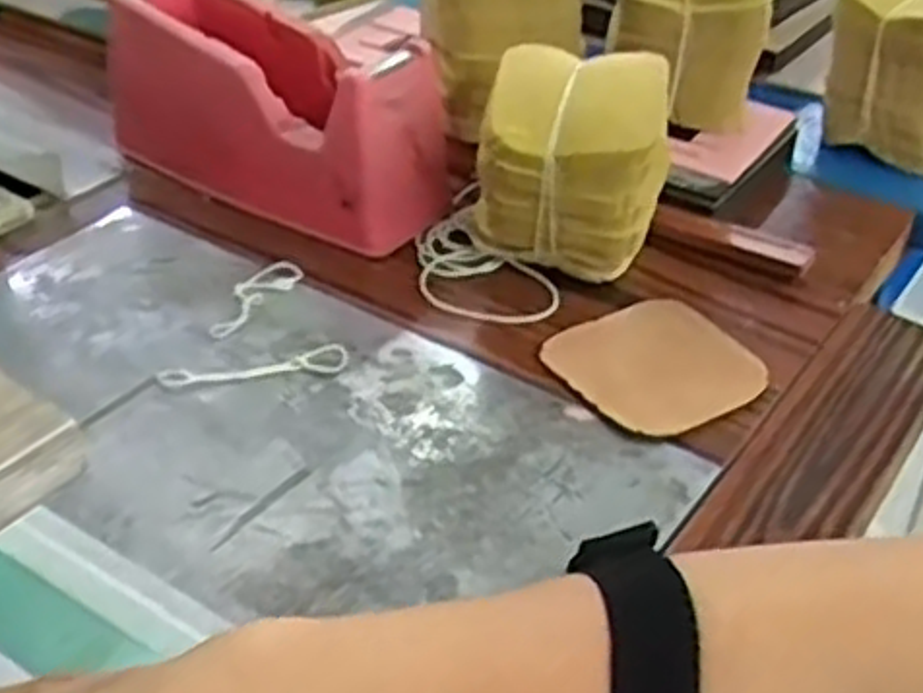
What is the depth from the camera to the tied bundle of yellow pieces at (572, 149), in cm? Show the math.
Edges: (567, 53), (569, 276)
Actual size parallel to the image plane ≈ 10.7 cm
Apparent size = √((569 - 567)² + (276 - 53)²) = 223 px
Focal length ≈ 1160 px
Depth = focal length × actual size / apparent size = 1160 × 10.7 / 223 = 55.7 cm
